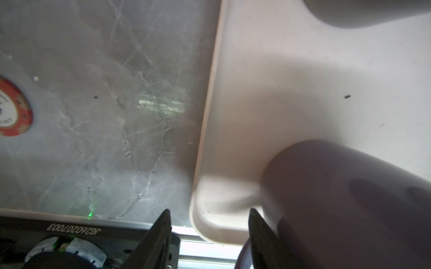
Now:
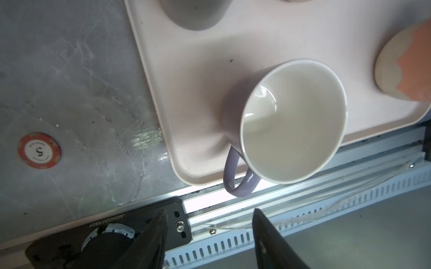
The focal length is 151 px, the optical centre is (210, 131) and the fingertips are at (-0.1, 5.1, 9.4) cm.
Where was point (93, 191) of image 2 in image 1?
[66, 188]
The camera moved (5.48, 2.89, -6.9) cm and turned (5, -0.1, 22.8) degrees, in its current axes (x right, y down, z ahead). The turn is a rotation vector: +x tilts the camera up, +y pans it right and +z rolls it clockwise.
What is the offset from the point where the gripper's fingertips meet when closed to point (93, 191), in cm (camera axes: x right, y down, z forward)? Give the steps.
Same point in image 1: (66, 188)
Lens distortion: small
Without the rotation = (66, 188) rotated by (-5, 0.1, -22.8) degrees = (96, 258)
Parallax in y = 258 − 191 = 67 px
Pixels from centre = 258 − 131 = 127 px
Depth = (focal length × move down − pixels from centre × move ahead) ÷ parallax = (151 × 2.89 − 127 × (-6.9)) ÷ 67 = (436.39 − (-876.3)) ÷ 67 = 1312.69 ÷ 67 = 19.6 cm
Right of the camera ≈ -15.1 cm
Down from the camera ≈ 7.2 cm
From the fingertips = (right, down, depth) − fingertips = (-15.1, 7.2, 19.6) − (-0.1, 5.1, 9.4) = (-15.0, 2.1, 10.2) cm
Between the fingers? no
